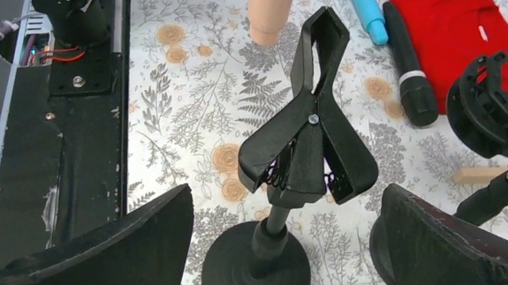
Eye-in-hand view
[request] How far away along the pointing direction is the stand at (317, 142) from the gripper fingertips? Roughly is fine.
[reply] 9mm
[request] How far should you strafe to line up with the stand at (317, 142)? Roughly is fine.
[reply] right 11mm
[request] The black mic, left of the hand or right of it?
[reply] right
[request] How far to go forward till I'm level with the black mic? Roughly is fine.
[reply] 292mm
